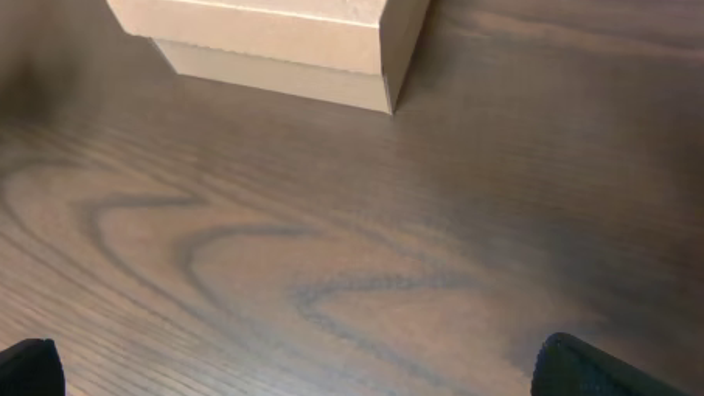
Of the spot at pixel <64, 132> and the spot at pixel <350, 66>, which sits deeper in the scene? the spot at pixel <64, 132>
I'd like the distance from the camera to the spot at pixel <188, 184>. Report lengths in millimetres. 381 mm
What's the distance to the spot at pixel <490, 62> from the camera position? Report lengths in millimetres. 377 mm
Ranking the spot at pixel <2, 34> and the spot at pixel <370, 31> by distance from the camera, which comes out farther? the spot at pixel <2, 34>
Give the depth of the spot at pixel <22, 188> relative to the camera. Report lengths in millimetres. 405 mm
